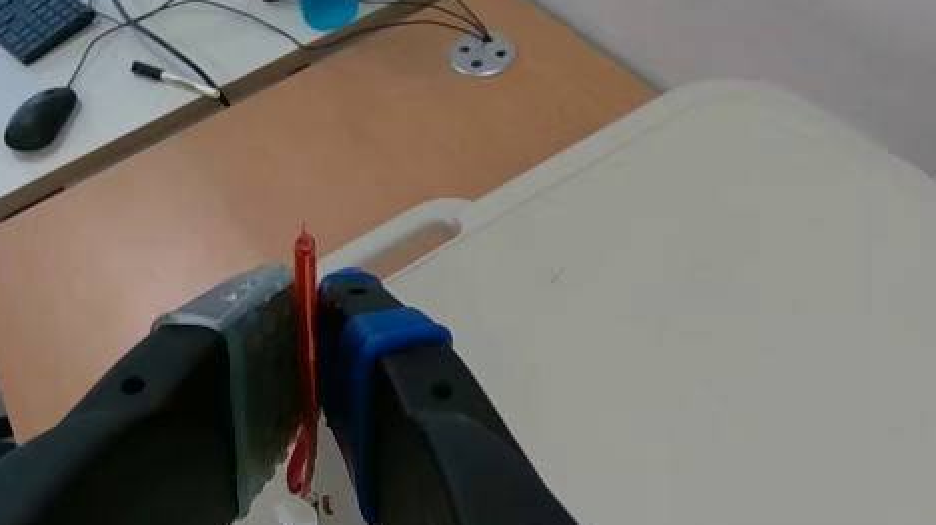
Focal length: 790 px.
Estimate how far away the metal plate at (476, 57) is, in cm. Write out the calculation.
Physical size ~ 7.2 cm
Opposite edges: (451, 54), (516, 54)
Size in pixels = 516 - 451 = 65 px
Depth = focal length * physical size / size in pixels = 790 * 7.2 / 65 = 87.5 cm
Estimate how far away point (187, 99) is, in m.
0.90
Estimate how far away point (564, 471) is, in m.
0.37
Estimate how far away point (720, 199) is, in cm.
44.4
